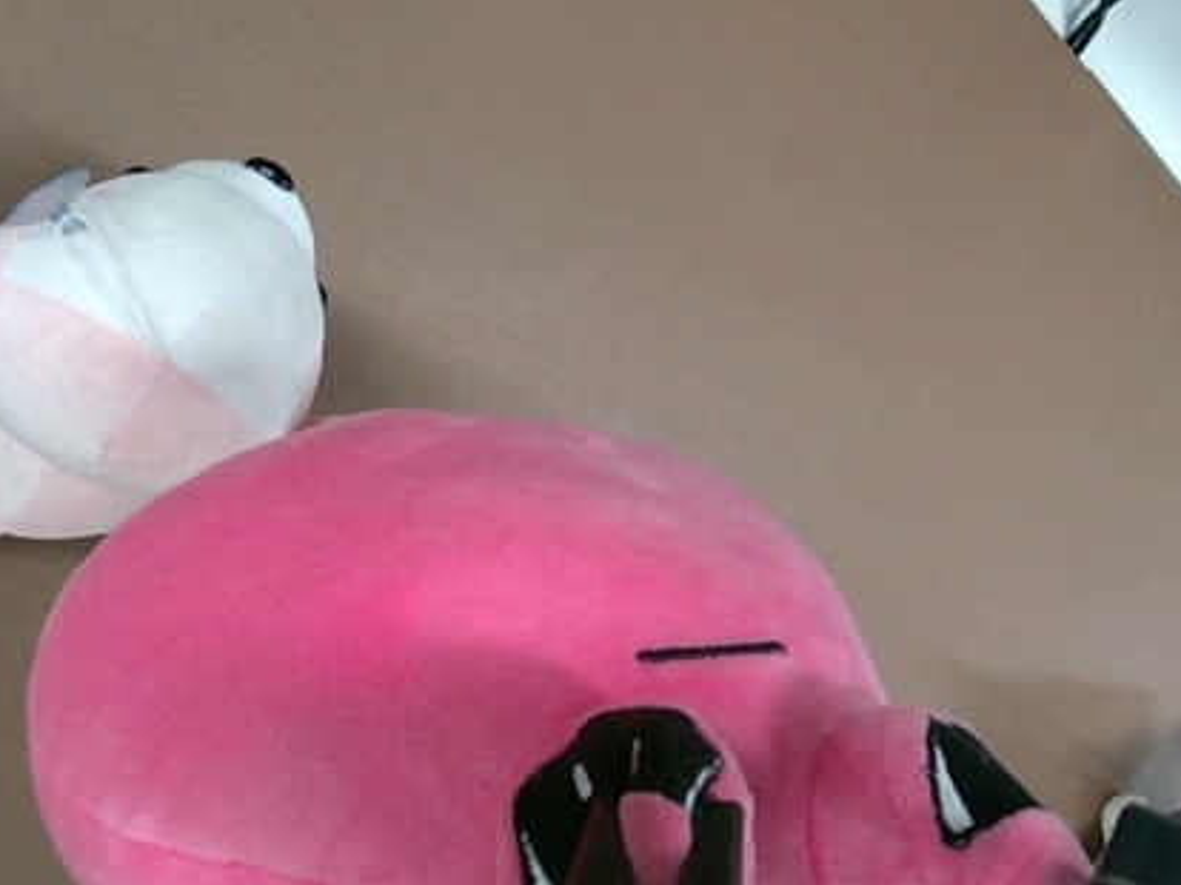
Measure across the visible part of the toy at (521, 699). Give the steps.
Real size ≈ 15.0 cm
Endpoints: (32, 695), (882, 703)
Size in the image = √((882 − 32)² + (703 − 695)²) = 850 px
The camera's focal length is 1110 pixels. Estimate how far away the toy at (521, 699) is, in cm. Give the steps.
Distance = focal length × real size ÷ size in the image = 1110 × 15.0 ÷ 850 = 19.6 cm
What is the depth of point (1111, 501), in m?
0.78
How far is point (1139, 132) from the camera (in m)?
0.73
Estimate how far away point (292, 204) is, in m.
0.35
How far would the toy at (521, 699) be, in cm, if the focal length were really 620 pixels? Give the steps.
Distance = focal length × real size ÷ size in the image = 620 × 15.0 ÷ 850 = 10.9 cm
